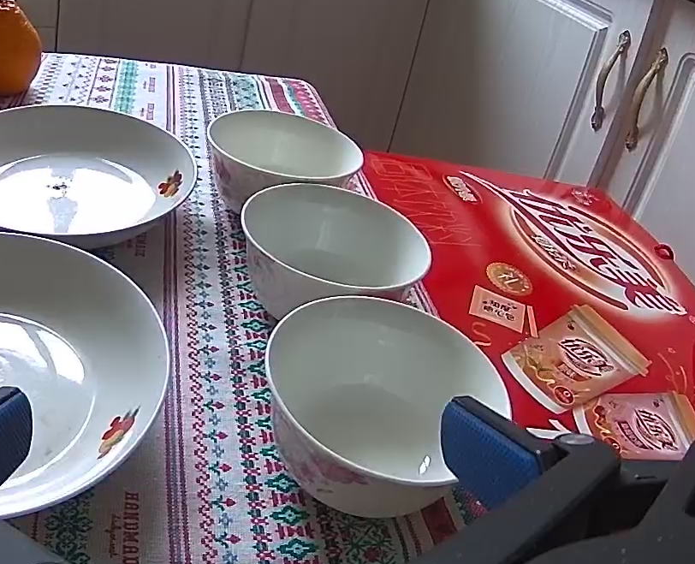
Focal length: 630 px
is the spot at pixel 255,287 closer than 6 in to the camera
No

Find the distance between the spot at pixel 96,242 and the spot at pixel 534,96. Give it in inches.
32.1 in

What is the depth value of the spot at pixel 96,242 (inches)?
13.7 in

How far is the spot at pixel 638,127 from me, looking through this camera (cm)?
77.9 cm

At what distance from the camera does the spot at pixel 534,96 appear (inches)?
38.2 in

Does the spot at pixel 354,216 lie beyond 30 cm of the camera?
Yes

